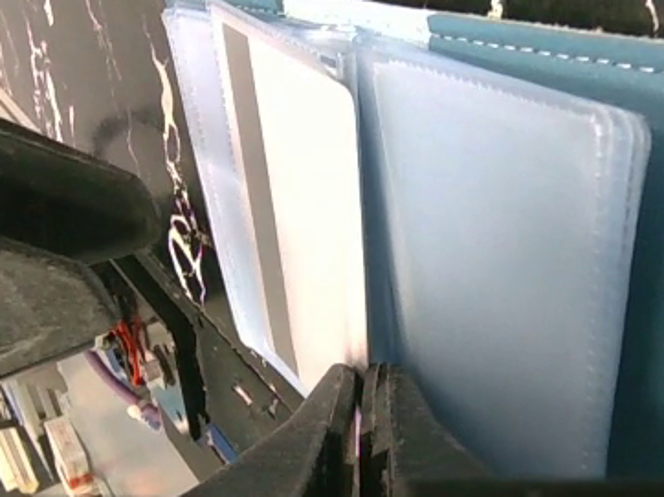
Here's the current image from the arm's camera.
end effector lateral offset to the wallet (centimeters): right 2.7
